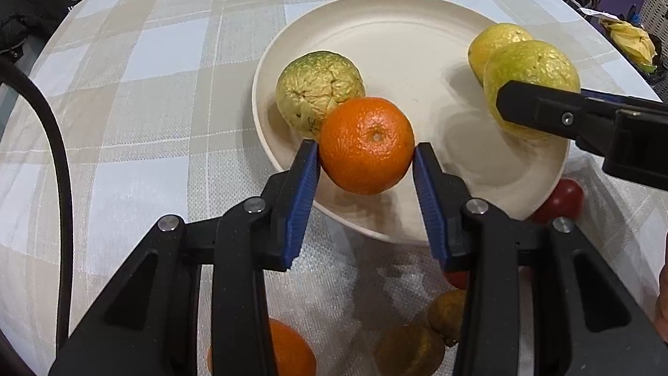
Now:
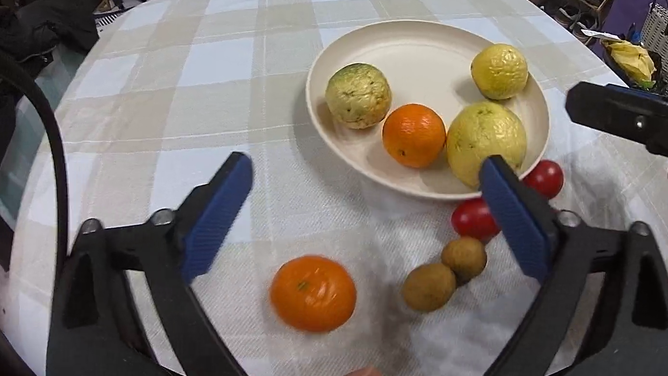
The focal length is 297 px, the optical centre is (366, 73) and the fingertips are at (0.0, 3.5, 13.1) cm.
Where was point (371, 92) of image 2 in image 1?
[330, 94]
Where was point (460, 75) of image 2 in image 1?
[453, 62]
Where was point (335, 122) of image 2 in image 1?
[291, 128]
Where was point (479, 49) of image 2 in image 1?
[477, 29]
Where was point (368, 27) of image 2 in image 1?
[342, 1]
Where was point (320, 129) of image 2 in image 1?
[264, 139]
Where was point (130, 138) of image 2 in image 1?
[70, 146]
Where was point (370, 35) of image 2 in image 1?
[342, 12]
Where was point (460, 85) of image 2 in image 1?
[454, 75]
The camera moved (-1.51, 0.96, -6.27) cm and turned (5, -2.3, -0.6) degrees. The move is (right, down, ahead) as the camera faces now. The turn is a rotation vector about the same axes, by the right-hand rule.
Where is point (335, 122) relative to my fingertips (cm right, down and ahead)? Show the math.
Match in image 1: (291, 128)
Lens distortion: small
With the camera's turn undone = (291, 128) rotated by (-5, 2.3, 0.6) degrees = (301, 154)
Disparity in x = 301 - 335 = -34 px
Pixels from centre = 301 - 366 = -65 px
Depth = (focal length * move right - pixels from centre * move ahead) / disparity = (297 * (-1.51) - (-65) * (-6.27)) / (-34) = (-448.47 - 407.55) / (-34) = -856.02 / (-34) = 25.2 cm
Right of the camera = (x - centre x) * depth / focal length = (335 - 366) * 25.2 / 297 = -2.6 cm
Down from the camera = (y - centre y) * depth / focal length = (122 - 73) * 25.2 / 297 = 4.2 cm
From the fingertips = (right, down, depth) - fingertips = (-2.6, 4.2, 25.2) - (0.0, 3.5, 13.1) = (-2.6, 0.7, 12.1) cm
Would closing now pinch that exact spot? no
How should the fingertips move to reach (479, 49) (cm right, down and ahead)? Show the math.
Match in image 1: (477, 29)
Lens distortion: too large to triangulate
Depth: about 32.7 cm
Right of the camera: about 13.2 cm
Down from the camera: about -2.8 cm
From the fingertips = (right, down, depth) - fingertips = (13.2, -2.8, 32.7) - (0.0, 3.5, 13.1) = (13.2, -6.3, 19.6) cm
Would closing now pinch that exact spot? no
